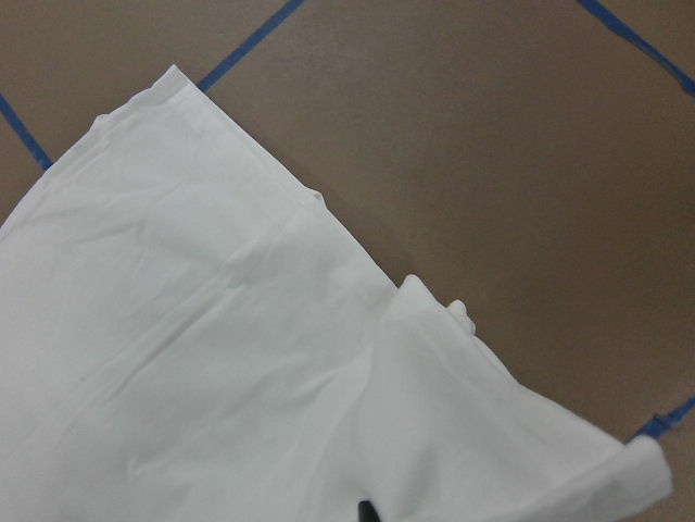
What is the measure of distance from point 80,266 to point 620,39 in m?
0.420

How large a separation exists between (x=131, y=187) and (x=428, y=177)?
0.726ft

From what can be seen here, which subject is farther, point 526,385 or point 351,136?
point 351,136

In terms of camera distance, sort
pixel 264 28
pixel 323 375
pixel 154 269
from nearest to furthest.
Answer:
1. pixel 323 375
2. pixel 154 269
3. pixel 264 28

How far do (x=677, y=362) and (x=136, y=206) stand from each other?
0.375m

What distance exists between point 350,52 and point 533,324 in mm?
237

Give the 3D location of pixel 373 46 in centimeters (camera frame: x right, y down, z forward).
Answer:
(1.8, -16.0, 37.8)

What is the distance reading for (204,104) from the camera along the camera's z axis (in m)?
0.390

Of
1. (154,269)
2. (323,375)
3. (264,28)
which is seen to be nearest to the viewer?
(323,375)

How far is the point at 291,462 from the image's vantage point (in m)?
0.316

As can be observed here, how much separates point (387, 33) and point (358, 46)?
0.076 ft

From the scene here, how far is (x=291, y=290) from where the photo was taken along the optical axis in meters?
0.343

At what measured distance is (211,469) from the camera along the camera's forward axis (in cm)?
32.9

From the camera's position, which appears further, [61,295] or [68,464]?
[61,295]

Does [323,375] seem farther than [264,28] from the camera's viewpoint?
No

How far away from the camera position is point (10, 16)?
1.483ft

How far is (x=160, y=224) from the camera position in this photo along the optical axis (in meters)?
0.366

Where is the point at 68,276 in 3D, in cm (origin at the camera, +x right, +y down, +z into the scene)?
(-20.9, 1.3, 37.5)

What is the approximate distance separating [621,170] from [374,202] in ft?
0.535

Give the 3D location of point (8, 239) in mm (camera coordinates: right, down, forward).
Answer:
(-269, -15, 396)

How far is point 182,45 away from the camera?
0.410m

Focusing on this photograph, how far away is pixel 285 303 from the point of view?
342 mm

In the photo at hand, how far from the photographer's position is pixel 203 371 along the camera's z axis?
0.340 meters
